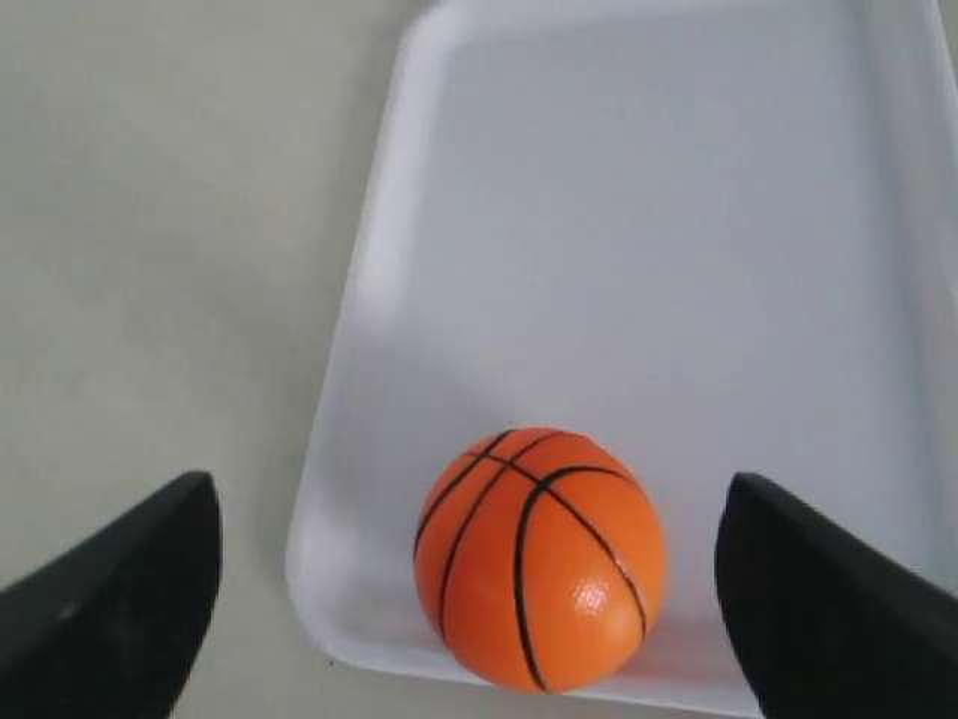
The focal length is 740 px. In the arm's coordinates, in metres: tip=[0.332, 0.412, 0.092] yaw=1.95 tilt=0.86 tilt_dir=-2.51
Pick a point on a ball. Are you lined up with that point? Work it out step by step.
Ball: pixel (539, 559)
Where the gripper would land, going straight down: (513, 558)
Gap right in the picture: about 0.005 m
Gap up in the picture: about -0.001 m
Picture right, in the arm's axes = (cos(yaw), sin(yaw)) = (cos(1.95), sin(1.95)) = (-0.370, 0.929)
Picture up, in the arm's axes = (-sin(yaw), cos(yaw)) = (-0.929, -0.370)
Move = gap right * picture right + gap up * picture up = 0.005 * (-0.370, 0.929) + (-0.001) * (-0.929, -0.370) = (-0.001, 0.005) m
Goal = tip + move = (0.332, 0.412) + (-0.001, 0.005) = (0.331, 0.417) m
Distance to move = sqrt((-0.001)^2 + 0.005^2) = 0.005 m
Lined up (within 0.02 m)? 0.005 < 0.02, so yes
